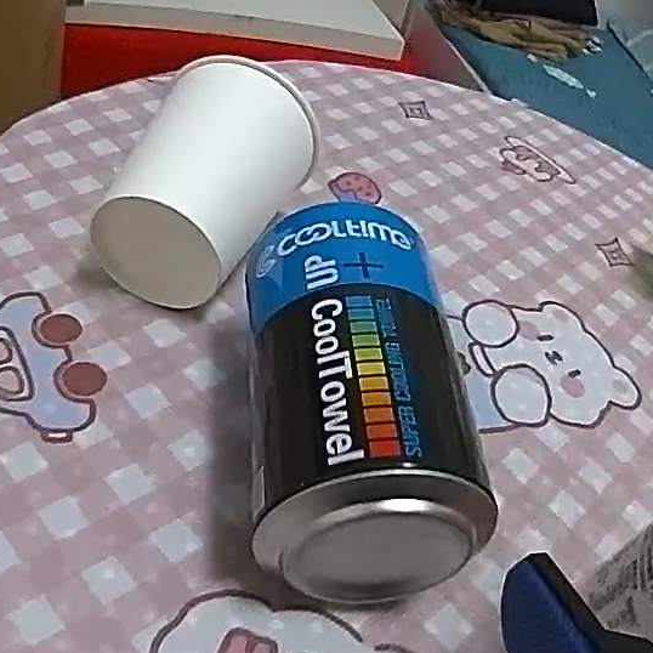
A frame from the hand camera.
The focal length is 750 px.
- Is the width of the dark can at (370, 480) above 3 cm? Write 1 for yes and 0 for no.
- 1
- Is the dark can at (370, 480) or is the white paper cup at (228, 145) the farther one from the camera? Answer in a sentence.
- Of the dark can at (370, 480) and the white paper cup at (228, 145), the more distant from the viewpoint is the white paper cup.
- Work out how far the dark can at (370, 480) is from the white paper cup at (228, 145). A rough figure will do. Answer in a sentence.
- The distance separating the dark can at (370, 480) and the white paper cup at (228, 145) is roughly 0.15 m.
